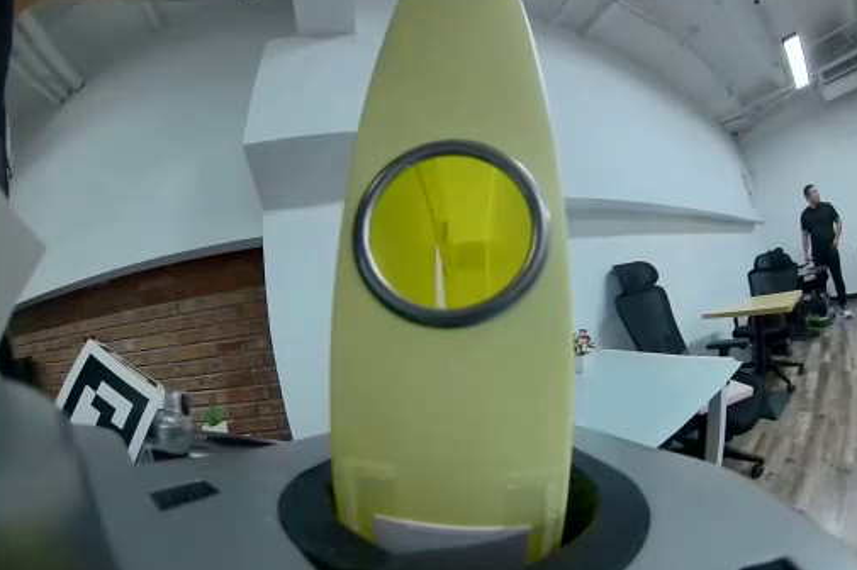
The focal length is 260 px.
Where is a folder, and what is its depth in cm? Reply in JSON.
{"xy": [450, 416], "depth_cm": 5.7}
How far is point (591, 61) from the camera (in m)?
1.472
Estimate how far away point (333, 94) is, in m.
0.613
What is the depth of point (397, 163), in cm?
6.6
